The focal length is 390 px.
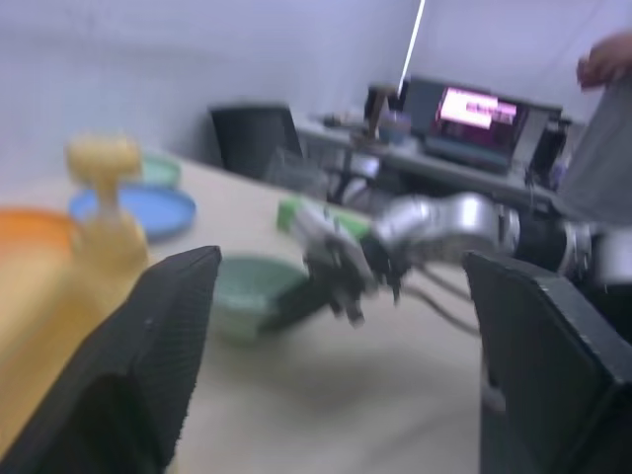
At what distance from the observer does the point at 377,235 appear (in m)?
0.374

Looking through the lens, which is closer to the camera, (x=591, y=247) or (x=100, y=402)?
(x=100, y=402)

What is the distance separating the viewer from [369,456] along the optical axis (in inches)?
13.32

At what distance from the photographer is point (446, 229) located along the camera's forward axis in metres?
0.363

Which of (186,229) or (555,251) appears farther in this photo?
(186,229)

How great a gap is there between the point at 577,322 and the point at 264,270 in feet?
1.430

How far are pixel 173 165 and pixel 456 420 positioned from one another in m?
0.740

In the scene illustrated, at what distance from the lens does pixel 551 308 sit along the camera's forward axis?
68 mm

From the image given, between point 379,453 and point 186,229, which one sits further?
point 186,229

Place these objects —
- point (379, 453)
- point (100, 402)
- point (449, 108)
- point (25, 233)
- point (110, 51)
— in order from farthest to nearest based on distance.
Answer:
point (449, 108)
point (110, 51)
point (25, 233)
point (379, 453)
point (100, 402)

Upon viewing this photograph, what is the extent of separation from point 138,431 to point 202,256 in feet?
0.127

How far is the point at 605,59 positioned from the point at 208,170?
963mm

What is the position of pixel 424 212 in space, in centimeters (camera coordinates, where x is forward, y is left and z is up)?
(38.0, -10.5, 2.5)

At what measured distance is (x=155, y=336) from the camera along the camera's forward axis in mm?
65

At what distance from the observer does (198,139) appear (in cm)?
99.2

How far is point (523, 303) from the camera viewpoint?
7.4 cm

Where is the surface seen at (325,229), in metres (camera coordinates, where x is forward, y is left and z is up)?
(0.344, -0.008, 0.008)

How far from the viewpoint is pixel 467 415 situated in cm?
39.9

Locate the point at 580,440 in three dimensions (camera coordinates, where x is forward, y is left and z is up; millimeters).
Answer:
(64, -44, -34)

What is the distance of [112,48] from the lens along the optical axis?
2.412 feet

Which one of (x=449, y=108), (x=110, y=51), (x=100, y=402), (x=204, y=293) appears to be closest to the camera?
(x=100, y=402)

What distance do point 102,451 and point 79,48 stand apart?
817 millimetres

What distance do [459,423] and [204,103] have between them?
889 mm
